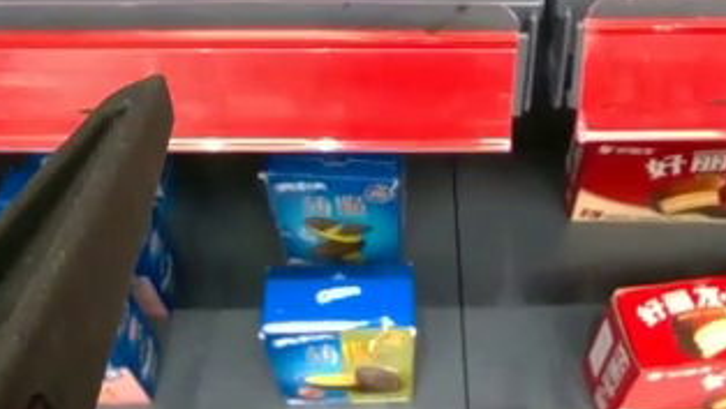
Which of point [239, 363] and point [241, 31] is at the greater distance from the camera? Answer: Probably point [239, 363].
What depth does the camera see point [616, 155] at? Answer: Roughly 0.600 m.
How far away does point [26, 216] sit from the point where this was shot? Answer: Depth: 0.092 m.
So how much further back is point [458, 218] than point [454, 107], then? Answer: by 0.429 m
Please report the distance between the lens and point [569, 361]. Answer: Approximately 0.602 m.
Any idea how far point [569, 361] is from point [239, 363]? Answer: Straight line: 0.261 m.
